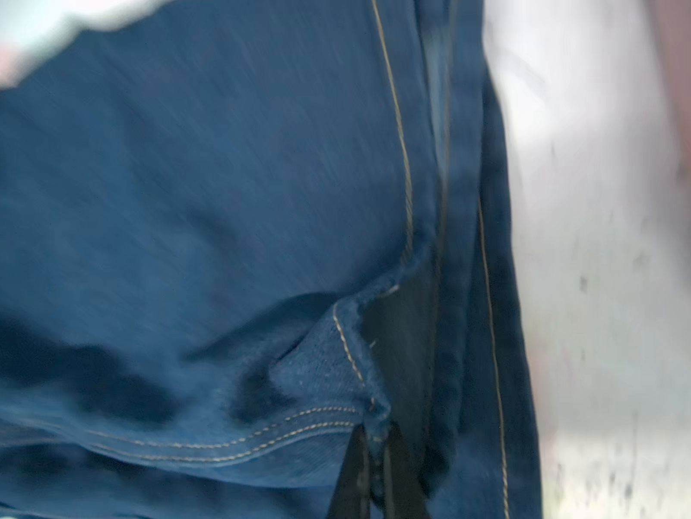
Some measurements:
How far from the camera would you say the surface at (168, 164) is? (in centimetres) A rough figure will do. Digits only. 14
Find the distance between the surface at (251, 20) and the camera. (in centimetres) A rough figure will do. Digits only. 13
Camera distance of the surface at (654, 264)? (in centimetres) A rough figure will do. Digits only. 10
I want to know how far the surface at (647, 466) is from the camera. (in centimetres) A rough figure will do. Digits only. 9
